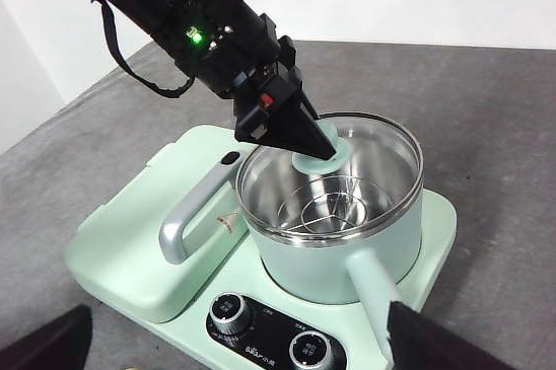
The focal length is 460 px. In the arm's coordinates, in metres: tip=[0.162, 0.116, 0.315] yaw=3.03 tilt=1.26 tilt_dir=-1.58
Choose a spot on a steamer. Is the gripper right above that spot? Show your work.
Steamer: pixel (313, 261)
Spot straight below the gripper: below the picture
Error right in the picture ≈ 0.007 m
Error up in the picture ≈ 0.173 m
Picture right, in the arm's axes = (cos(yaw), sin(yaw)) = (cos(3.03), sin(3.03)) = (-0.994, 0.111)
Picture up, in the arm's axes = (-sin(yaw), cos(yaw)) = (-0.111, -0.994)
Move = error right * picture right + error up * picture up = 0.007 * (-0.994, 0.111) + 0.173 * (-0.111, -0.994) = (-0.026, -0.171) m
Target = tip + move = (0.162, 0.116) + (-0.026, -0.171) = (0.136, -0.055) m
Distance to move = sqrt((-0.026)^2 + (-0.171)^2) = 0.173 m
Lined up (within 0.02 m)? 0.173 >= 0.02, so no
